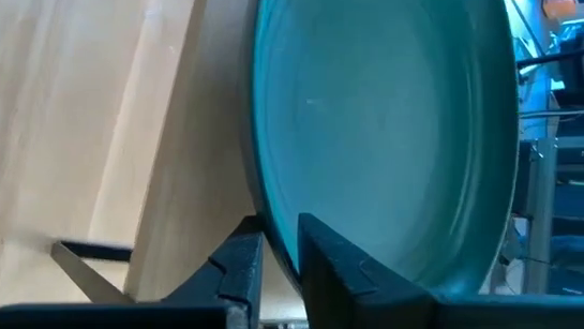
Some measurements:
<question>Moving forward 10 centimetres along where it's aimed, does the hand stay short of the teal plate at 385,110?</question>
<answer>No</answer>
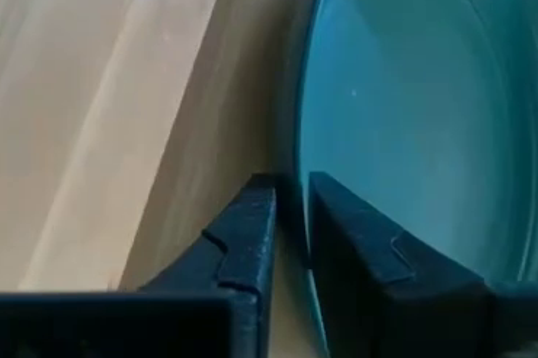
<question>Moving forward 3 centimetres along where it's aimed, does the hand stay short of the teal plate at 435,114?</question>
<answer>Yes</answer>
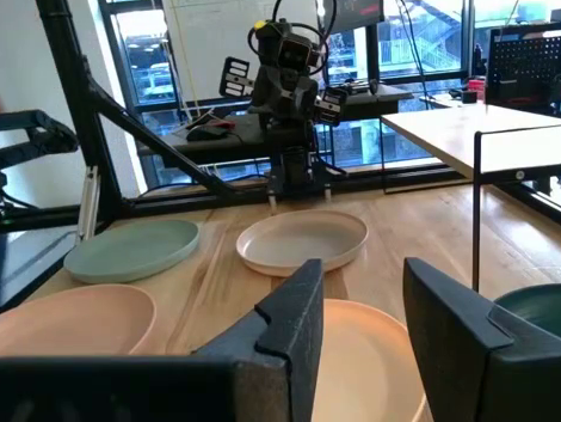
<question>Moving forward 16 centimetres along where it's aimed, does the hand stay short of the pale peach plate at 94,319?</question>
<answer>Yes</answer>
